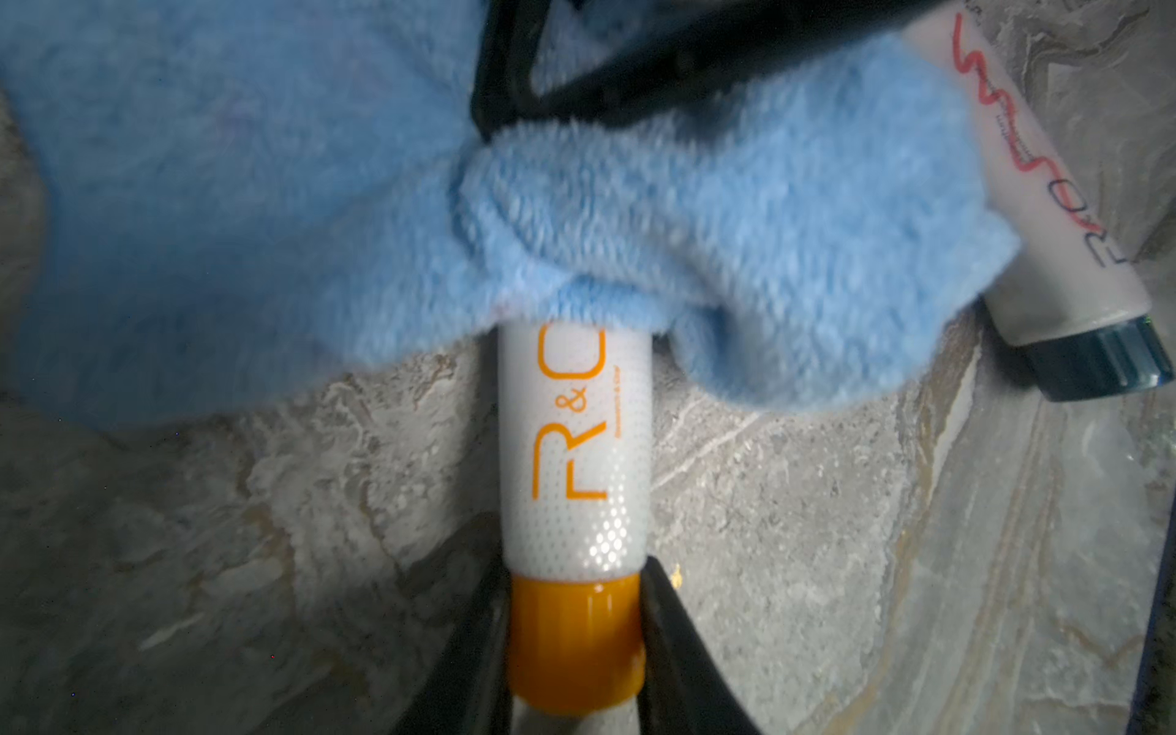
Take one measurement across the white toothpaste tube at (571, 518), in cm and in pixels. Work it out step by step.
Real size ≈ 3.0 cm
Edges: (502, 519), (648, 518)
Size in pixels = sqrt((648 - 502)^2 + (519 - 518)^2) = 146 px
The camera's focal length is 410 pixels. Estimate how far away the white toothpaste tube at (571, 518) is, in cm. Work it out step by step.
Distance from the camera = focal length * real size / size in pixels = 410 * 3.0 / 146 = 8.4 cm
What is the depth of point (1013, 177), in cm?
13.0
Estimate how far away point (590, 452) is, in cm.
8.2
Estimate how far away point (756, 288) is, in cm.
6.1
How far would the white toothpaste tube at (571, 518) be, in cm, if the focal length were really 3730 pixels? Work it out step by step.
Distance from the camera = focal length * real size / size in pixels = 3730 * 3.0 / 146 = 76.6 cm
